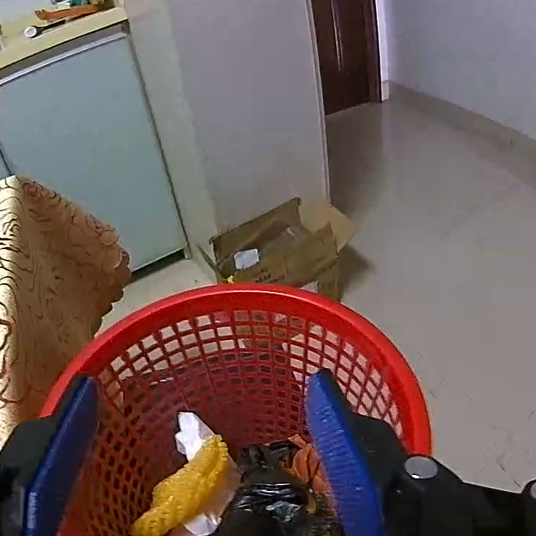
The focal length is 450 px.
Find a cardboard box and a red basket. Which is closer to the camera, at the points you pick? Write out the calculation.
Cardboard box: at (297, 242), depth ≈ 100.2 cm
Red basket: at (232, 356), depth ≈ 30.8 cm
Compare the depths: 30.8 < 100.2
Closer to the camera: red basket
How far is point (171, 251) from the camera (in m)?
1.361
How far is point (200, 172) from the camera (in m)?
0.971
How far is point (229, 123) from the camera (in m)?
0.893
